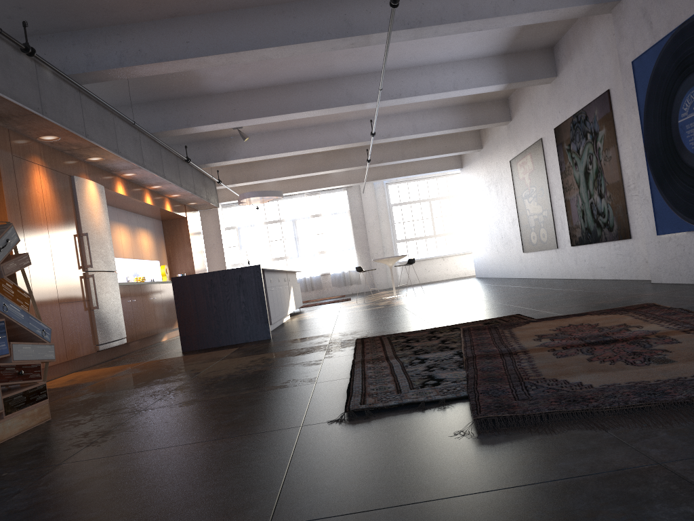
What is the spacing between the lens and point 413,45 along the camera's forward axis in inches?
359

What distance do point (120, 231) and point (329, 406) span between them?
8.75m

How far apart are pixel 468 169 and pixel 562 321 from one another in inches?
538

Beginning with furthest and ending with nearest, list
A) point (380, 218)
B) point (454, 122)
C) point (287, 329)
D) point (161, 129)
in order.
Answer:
point (380, 218)
point (454, 122)
point (161, 129)
point (287, 329)

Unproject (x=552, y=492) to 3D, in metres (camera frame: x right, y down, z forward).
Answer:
(0.48, 0.58, 1.59)

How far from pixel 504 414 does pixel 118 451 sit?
1.78 meters

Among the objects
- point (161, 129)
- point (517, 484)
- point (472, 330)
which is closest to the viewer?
point (517, 484)

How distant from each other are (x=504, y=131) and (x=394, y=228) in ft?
27.9

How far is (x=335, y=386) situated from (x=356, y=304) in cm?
977

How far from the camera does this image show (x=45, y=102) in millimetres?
6209

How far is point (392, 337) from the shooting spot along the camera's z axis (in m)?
5.64

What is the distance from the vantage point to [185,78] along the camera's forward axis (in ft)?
29.8

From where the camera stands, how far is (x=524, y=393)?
2627mm

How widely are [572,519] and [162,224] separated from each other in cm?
1281

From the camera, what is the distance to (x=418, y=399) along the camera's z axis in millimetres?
2828

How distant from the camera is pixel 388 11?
283 inches

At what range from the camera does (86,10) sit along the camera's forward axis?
6.62m

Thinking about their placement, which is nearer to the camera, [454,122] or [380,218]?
[454,122]

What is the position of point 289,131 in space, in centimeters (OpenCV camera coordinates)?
(-180, -306, 1292)

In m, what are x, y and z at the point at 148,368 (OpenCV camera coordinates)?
(-2.36, 0.99, 6.32)

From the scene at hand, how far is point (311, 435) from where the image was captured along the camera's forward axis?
2.55 metres

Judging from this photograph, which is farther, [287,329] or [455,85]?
[455,85]

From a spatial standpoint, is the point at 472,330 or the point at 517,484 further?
the point at 472,330
